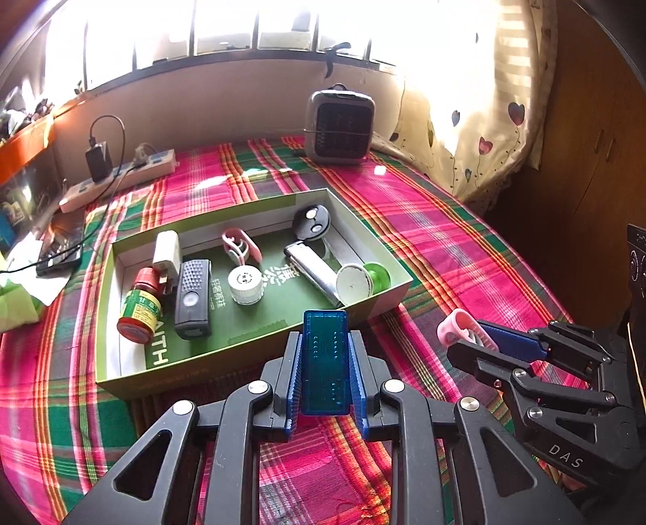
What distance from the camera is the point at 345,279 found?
187 millimetres

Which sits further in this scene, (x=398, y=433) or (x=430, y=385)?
(x=430, y=385)

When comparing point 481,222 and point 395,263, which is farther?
point 481,222

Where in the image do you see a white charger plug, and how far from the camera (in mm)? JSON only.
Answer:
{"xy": [166, 254], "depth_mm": 177}

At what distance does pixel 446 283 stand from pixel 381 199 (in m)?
0.16

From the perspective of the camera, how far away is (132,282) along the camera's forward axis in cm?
19.1

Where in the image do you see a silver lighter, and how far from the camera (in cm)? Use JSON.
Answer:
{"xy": [310, 275], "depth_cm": 21.2}

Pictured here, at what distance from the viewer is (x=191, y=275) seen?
0.18m

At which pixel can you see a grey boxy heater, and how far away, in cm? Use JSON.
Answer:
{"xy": [339, 127], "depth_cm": 36.0}

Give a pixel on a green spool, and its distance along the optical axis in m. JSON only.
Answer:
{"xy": [363, 280], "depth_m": 0.176}

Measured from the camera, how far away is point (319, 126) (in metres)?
0.35

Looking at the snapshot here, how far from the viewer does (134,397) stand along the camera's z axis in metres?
0.12

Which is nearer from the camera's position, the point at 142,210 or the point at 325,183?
the point at 142,210

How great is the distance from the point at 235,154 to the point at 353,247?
13.11 inches

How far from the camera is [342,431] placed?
0.14m

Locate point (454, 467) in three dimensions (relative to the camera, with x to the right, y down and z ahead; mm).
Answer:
(41, 60, 52)

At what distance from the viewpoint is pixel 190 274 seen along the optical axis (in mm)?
179

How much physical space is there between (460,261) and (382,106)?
1.693 feet

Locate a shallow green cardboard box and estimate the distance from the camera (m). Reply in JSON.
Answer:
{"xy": [360, 244], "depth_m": 0.240}

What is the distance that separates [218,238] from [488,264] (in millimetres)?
324

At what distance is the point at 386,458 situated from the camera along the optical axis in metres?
0.12

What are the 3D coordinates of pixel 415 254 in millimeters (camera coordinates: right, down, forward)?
(104, -23, 265)

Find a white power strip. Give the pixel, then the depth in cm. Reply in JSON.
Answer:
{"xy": [120, 180], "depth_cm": 28.6}
